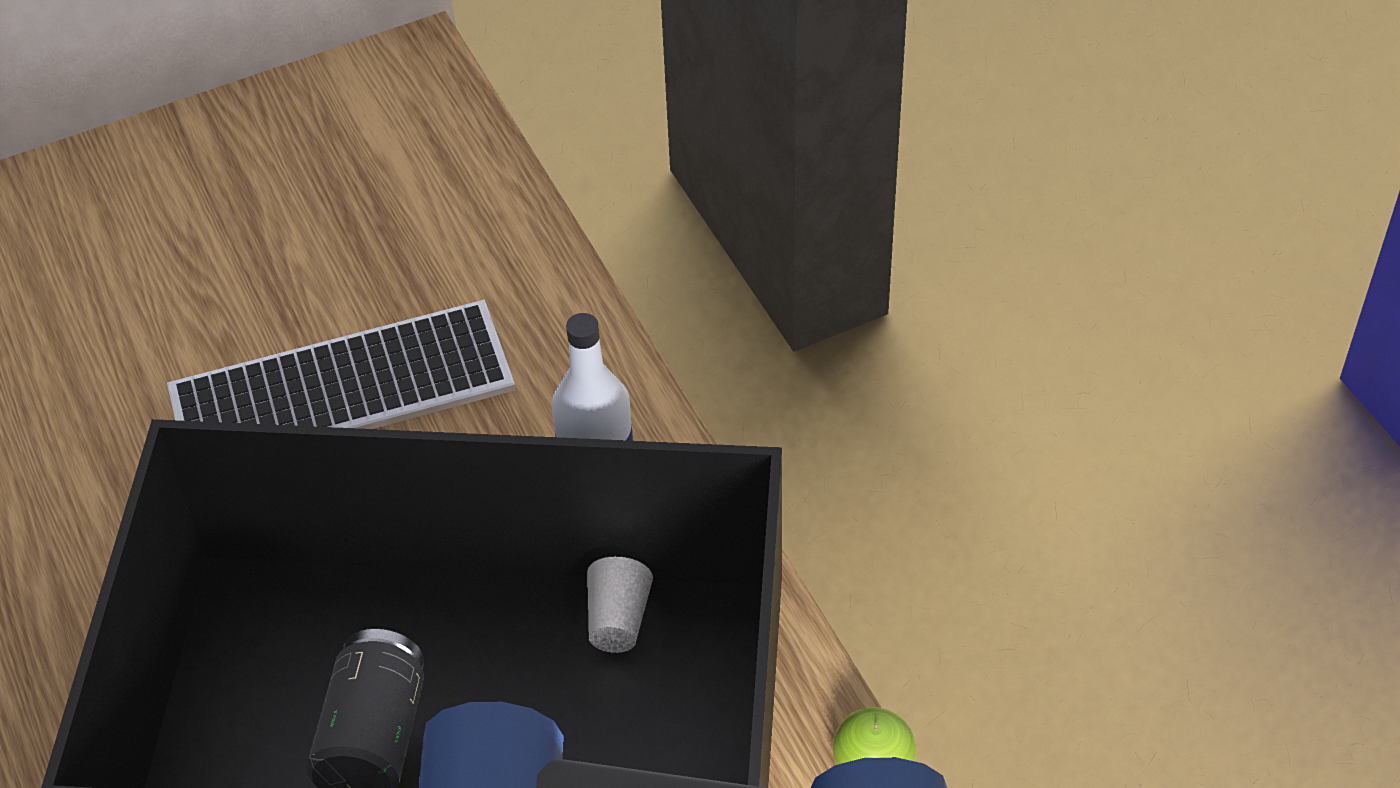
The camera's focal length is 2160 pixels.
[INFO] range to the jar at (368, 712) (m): 1.92
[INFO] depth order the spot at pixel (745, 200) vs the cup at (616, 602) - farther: spot at pixel (745, 200)
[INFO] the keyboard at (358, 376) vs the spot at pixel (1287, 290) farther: spot at pixel (1287, 290)
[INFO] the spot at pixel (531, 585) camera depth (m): 2.18
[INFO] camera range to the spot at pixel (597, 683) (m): 2.11
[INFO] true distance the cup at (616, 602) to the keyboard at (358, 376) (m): 0.44
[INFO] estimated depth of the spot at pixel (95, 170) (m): 2.58
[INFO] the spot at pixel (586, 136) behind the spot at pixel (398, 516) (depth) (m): 1.56
